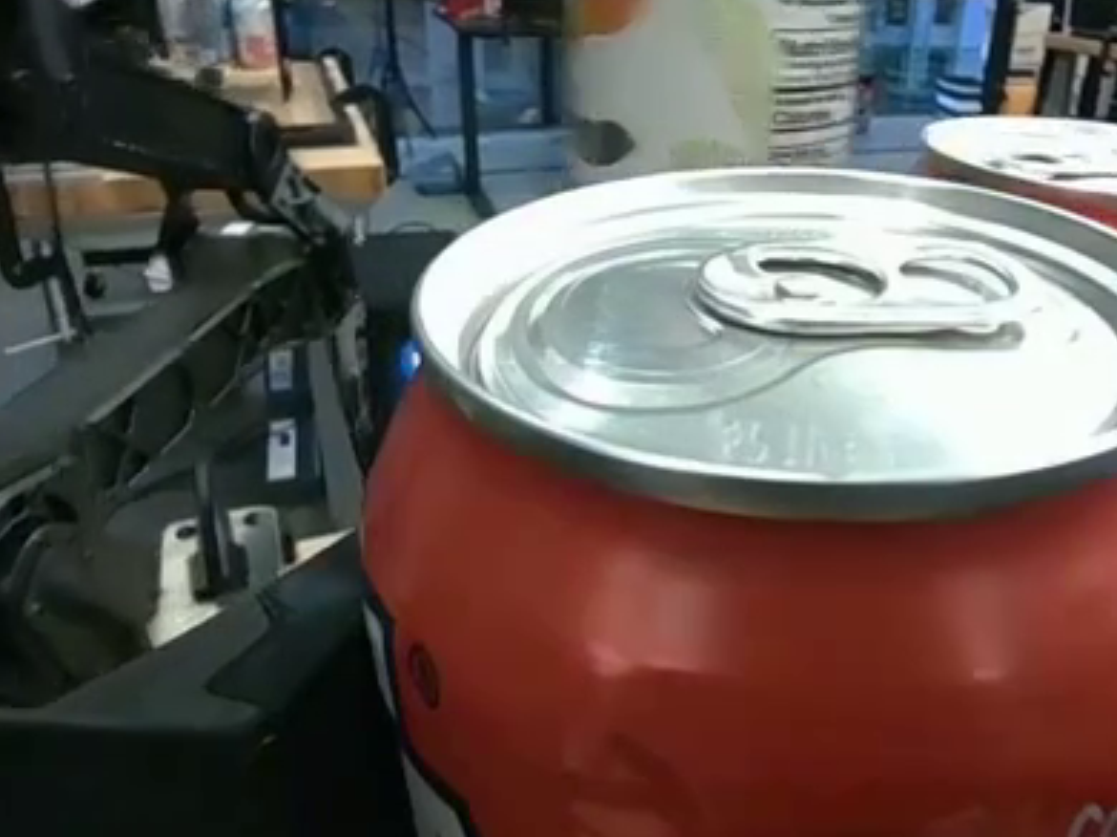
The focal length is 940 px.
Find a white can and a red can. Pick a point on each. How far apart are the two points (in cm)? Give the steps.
White can: pixel (714, 32), depth ≈ 16.0 cm
Red can: pixel (814, 609), depth ≈ 5.7 cm
Difference across the image ≈ 7.2 cm
Depth difference = 16.0 - 5.7 = 10.3 cm
Straight-line distance = √(difference across the image² + depth difference²) = √(7.2² + 10.3²) = 12.6 cm
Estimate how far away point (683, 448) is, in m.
0.06
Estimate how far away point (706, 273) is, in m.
0.08
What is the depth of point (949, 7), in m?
4.66
